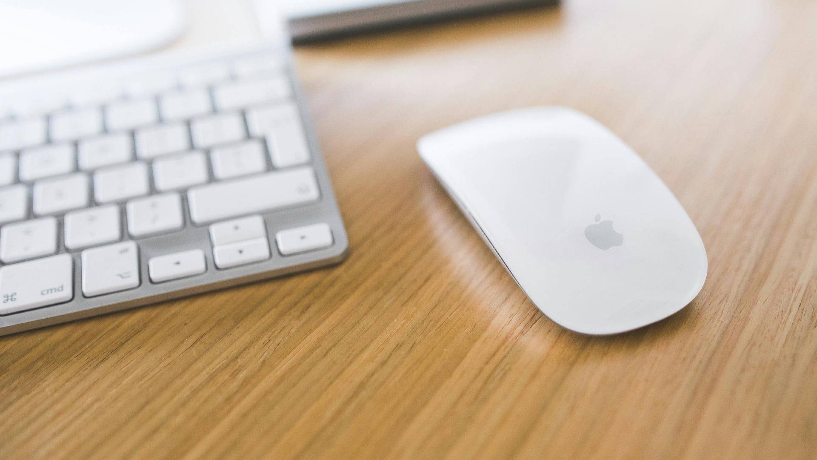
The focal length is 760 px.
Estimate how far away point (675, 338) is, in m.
0.202
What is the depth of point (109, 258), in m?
0.218
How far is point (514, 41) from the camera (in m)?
0.310
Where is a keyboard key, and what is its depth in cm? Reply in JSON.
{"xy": [252, 195], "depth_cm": 23.3}
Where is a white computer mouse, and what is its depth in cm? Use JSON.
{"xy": [572, 215], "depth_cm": 21.7}
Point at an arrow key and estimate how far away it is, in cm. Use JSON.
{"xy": [241, 253], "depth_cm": 22.0}
